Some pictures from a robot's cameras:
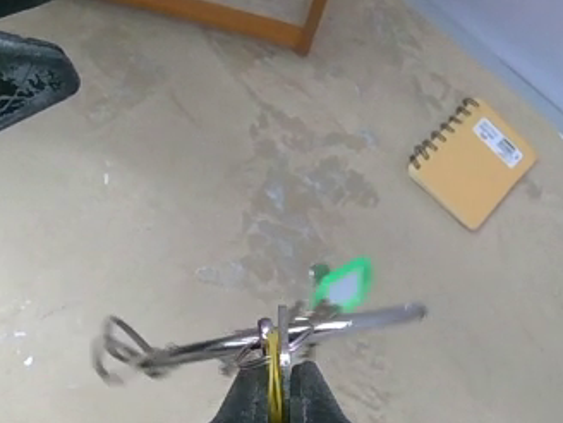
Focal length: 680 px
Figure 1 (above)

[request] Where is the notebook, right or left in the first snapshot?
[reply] Right
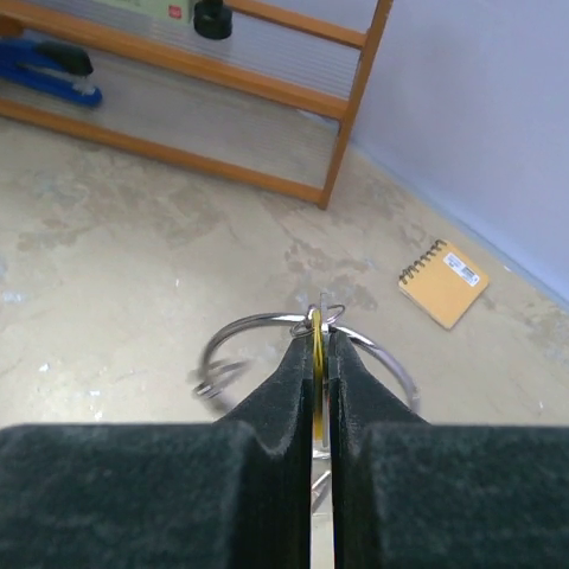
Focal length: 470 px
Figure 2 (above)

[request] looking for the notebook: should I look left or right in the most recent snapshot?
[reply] Right
